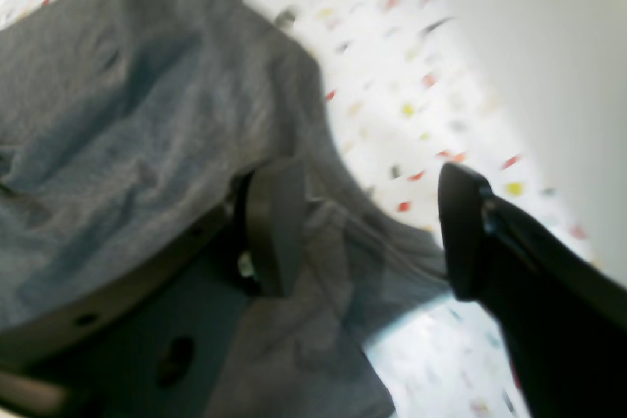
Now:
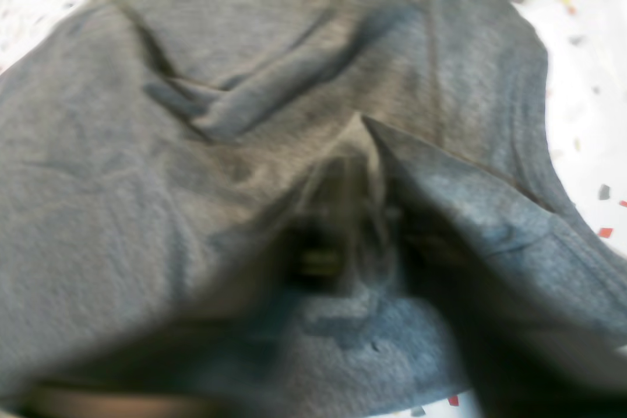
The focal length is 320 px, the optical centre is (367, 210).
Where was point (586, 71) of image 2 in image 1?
[354, 71]
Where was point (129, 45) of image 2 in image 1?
out of view
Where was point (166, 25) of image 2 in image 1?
out of view
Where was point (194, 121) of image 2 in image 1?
out of view
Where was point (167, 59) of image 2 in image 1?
out of view
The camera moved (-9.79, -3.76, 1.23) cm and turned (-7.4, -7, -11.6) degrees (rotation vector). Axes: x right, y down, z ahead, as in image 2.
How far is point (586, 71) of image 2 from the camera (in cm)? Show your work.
Same point in image 1: (354, 71)
Lens distortion: small
With the camera's turn undone = (354, 71) rotated by (7.4, 7, 11.6) degrees = (428, 22)
Parallax in x = 428 - 586 = -158 px
Pixels from centre = 428 - 367 = 61 px
Depth = (focal length * move right - pixels from centre * move ahead) / parallax = (320 * (-9.79) - 61 * 1.23) / (-158) = (-3132.8 - 75.03) / (-158) = -3207.83 / (-158) = 20.3 cm
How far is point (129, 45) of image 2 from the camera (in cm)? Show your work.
Same point in image 1: out of view, so can't triangulate
Estimated depth ≈ 19.7 cm
